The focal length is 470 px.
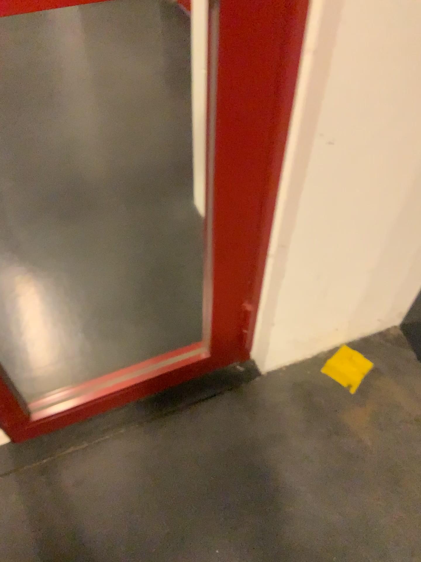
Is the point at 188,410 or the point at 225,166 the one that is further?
the point at 188,410

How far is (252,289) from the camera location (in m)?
1.12

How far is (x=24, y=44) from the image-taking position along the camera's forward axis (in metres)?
2.67

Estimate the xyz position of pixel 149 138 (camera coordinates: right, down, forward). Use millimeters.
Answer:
(-271, -612, 2115)

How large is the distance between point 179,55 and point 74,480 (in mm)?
2275

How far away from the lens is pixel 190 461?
1203 millimetres

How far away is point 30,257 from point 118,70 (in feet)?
4.33

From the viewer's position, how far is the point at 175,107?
227 centimetres

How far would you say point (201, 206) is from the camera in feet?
4.62

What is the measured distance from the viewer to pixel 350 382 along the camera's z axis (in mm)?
1324

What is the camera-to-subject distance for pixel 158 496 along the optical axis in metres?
1.15

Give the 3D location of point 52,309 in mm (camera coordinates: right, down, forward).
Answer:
(-500, 109, 1504)

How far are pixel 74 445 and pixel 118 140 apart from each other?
4.46 ft

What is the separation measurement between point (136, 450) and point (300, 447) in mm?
426

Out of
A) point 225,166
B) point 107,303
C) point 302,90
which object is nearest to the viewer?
point 302,90

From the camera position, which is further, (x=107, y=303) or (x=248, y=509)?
(x=107, y=303)

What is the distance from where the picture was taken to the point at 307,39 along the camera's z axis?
2.25 ft

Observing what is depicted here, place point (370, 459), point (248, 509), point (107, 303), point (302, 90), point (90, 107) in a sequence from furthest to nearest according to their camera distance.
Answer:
1. point (90, 107)
2. point (107, 303)
3. point (370, 459)
4. point (248, 509)
5. point (302, 90)

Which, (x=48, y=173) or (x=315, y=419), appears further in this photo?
(x=48, y=173)

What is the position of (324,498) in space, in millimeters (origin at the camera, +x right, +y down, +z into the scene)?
(280, 543, 1150)

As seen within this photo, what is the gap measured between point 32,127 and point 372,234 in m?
1.72

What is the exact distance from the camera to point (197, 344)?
51.6 inches

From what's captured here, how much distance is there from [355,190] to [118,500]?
0.89 meters
